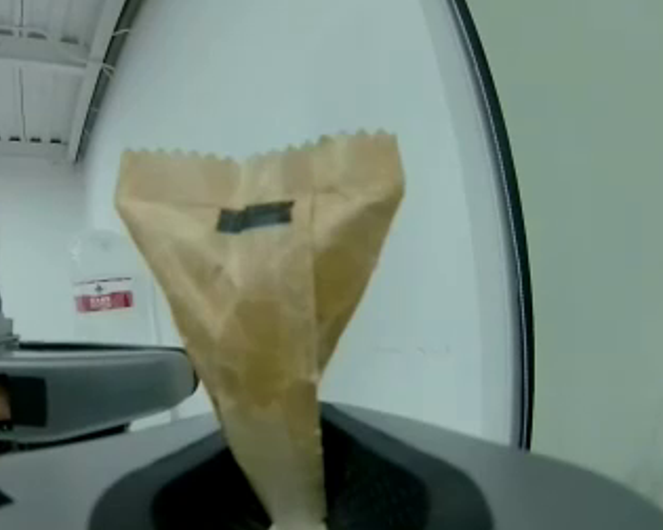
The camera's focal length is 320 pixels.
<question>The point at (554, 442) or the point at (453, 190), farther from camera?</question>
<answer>The point at (554, 442).</answer>
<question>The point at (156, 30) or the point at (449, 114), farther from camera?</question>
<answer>The point at (156, 30).</answer>
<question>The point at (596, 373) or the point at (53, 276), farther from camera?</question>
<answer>The point at (53, 276).</answer>
